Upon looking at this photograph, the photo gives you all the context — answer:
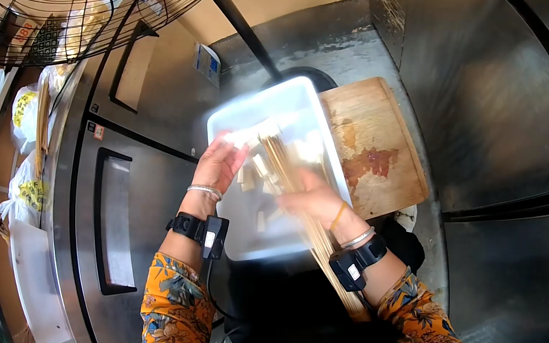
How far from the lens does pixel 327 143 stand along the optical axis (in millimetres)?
421

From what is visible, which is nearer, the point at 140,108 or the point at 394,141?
the point at 394,141

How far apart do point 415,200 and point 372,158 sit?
0.143 m

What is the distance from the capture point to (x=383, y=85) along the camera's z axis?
494mm

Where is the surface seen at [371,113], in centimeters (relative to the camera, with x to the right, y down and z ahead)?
(23.7, -14.1, 49.4)

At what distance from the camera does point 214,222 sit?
0.326m

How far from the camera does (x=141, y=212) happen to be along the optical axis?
477 mm

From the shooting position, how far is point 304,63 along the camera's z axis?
103.8cm

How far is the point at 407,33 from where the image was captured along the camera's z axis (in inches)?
19.72

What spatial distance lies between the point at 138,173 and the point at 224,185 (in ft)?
0.885

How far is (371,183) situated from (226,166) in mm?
316

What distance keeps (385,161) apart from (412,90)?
0.400m

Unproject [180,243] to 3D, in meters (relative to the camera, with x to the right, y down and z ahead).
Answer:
(-0.148, 0.114, 0.313)

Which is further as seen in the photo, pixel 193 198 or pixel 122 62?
pixel 122 62

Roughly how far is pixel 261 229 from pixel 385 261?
306 millimetres

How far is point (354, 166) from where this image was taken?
0.486m

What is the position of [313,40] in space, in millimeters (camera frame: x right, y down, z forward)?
(197, -681, 1001)

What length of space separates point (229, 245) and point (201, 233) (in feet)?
0.455

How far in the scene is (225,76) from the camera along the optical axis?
1.168m

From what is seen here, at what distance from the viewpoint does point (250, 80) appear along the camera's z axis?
1121 millimetres
